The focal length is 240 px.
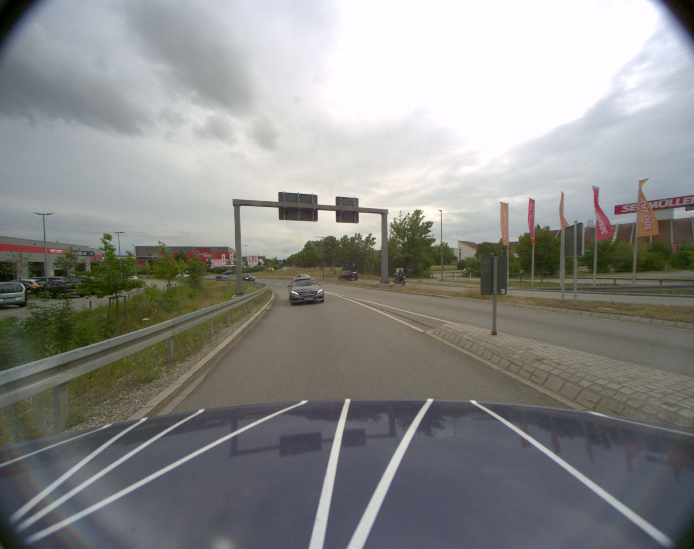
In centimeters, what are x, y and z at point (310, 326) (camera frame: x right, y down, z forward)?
(-123, 161, 791)

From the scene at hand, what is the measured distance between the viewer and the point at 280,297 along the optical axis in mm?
18860

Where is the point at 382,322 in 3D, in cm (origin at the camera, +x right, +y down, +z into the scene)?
(113, 150, 809)

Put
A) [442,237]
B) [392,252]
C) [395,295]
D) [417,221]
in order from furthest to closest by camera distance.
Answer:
[392,252] > [417,221] > [442,237] > [395,295]

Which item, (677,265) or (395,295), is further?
(677,265)

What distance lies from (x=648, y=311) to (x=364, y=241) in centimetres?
4632

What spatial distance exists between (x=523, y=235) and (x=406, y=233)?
74.3 ft

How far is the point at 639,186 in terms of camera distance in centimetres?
1756

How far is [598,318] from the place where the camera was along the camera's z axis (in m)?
6.85

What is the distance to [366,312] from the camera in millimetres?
10118

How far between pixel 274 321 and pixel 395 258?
28693 mm

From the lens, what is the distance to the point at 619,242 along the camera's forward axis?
164 ft

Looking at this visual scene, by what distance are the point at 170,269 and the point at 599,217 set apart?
3884 centimetres

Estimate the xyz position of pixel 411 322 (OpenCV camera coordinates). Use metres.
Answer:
(2.07, 1.46, 7.95)

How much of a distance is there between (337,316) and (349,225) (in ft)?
42.5

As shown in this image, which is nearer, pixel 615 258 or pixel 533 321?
pixel 533 321

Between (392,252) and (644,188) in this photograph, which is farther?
(392,252)

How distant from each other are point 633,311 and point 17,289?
33506 mm

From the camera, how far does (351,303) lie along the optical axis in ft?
43.1

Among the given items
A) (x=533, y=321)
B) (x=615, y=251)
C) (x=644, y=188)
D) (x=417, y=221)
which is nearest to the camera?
(x=533, y=321)

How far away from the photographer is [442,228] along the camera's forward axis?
28.3 meters

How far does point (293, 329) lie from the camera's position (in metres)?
7.63

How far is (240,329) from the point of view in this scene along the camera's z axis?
778 centimetres
